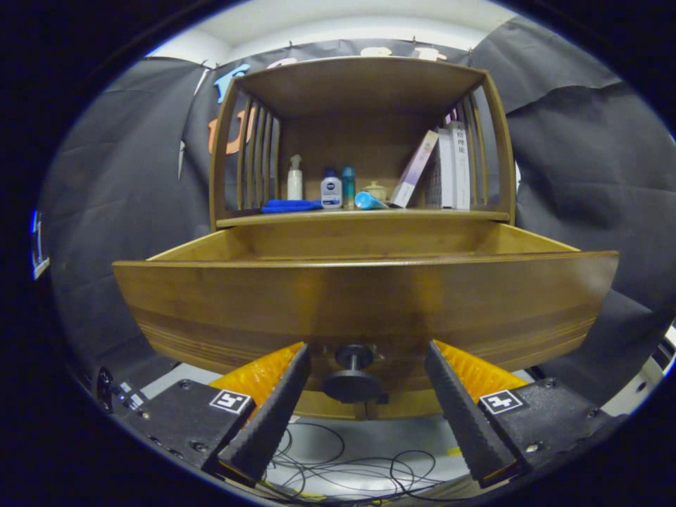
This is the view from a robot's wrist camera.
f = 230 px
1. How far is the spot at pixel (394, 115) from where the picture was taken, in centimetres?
Around 58.9cm.
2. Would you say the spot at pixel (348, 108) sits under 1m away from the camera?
Yes.
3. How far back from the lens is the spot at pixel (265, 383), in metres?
Around 0.090m.
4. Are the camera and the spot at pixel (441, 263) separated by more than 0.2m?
No.
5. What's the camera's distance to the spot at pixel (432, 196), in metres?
Around 0.565m.
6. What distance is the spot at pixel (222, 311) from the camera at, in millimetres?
Around 146mm.
